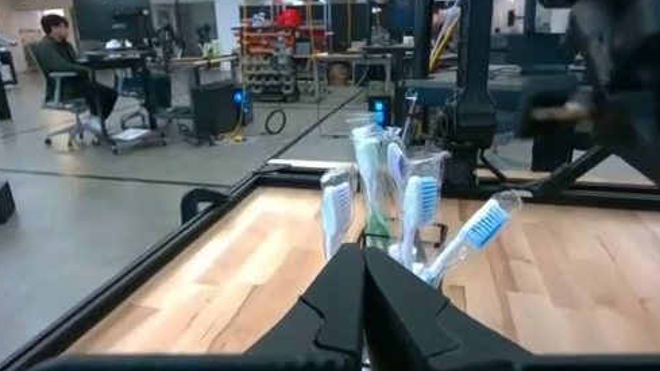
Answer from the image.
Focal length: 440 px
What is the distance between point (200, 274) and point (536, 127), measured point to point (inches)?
16.1
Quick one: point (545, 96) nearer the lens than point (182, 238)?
Yep.
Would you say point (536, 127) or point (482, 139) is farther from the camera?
point (482, 139)
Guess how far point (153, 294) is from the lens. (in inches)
19.5
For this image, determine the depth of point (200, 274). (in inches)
21.2
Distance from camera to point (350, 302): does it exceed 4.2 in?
Nope.
